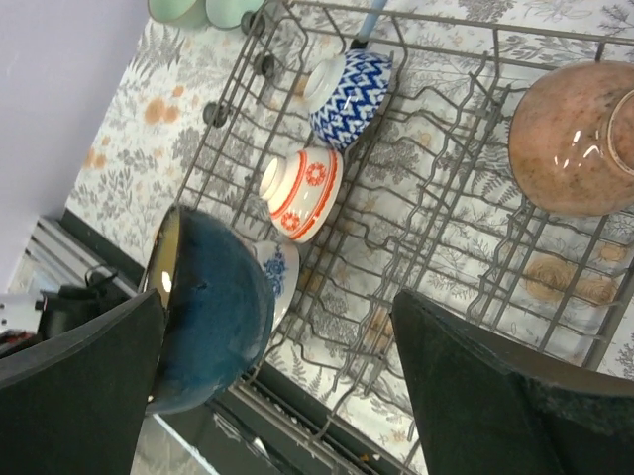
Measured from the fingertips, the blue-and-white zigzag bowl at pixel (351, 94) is 33.7 cm away.
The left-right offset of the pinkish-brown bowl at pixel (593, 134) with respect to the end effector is 22.9 cm to the right.
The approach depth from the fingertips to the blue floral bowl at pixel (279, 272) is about 18.2 cm.
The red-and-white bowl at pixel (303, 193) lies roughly 29.9 cm from the fingertips.
